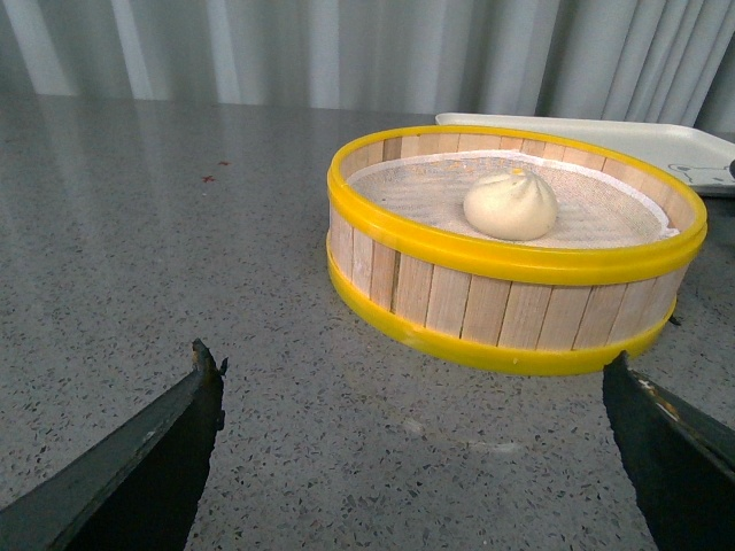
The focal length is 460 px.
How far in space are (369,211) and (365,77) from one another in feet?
1.916

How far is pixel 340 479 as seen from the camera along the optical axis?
169 millimetres

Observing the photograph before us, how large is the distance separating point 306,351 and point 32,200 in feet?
0.981

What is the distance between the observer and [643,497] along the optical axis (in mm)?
87

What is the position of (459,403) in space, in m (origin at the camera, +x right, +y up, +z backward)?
(0.041, -0.054, -0.204)

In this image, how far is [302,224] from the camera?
35.2cm

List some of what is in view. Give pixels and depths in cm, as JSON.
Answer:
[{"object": "white cloth liner", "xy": [403, 189], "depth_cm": 34.5}]

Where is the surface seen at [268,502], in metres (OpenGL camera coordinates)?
(-0.035, -0.077, -0.160)

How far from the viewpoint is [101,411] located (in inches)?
7.49

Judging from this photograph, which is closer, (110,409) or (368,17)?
(110,409)

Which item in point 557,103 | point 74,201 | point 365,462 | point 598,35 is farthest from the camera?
point 557,103

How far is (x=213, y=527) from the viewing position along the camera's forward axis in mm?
152

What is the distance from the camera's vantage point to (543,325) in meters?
0.205

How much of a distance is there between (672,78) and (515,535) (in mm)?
782

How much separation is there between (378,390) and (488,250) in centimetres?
7.9

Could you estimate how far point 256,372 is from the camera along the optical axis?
0.215 meters

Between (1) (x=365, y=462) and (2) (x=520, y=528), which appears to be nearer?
(2) (x=520, y=528)

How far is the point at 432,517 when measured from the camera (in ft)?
0.518
